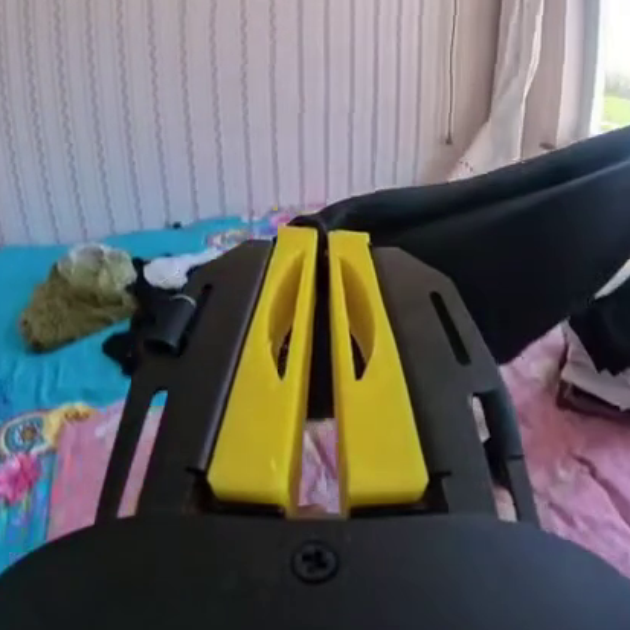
distance from camera to the spot at pixel (383, 63) - 1.80 metres.
distance from camera to the spot at pixel (319, 113) - 1.83 metres.
the spot at pixel (530, 83) depth value - 1.76 metres.
the spot at pixel (502, 63) z distance from camera - 1.82 metres.
camera depth of the spot at pixel (533, 69) - 1.71 metres.
